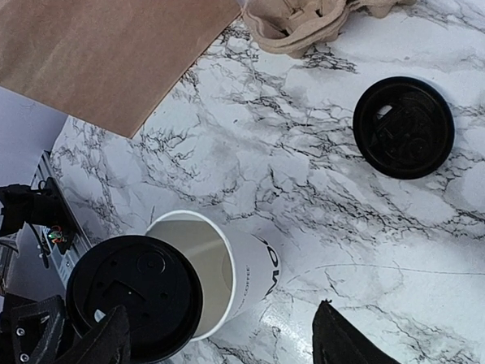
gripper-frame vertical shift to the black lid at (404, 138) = up: 32 mm
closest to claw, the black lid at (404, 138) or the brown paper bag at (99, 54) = black lid
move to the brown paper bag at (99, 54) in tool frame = left: 143 mm, up: 97 mm, forward: 270 mm
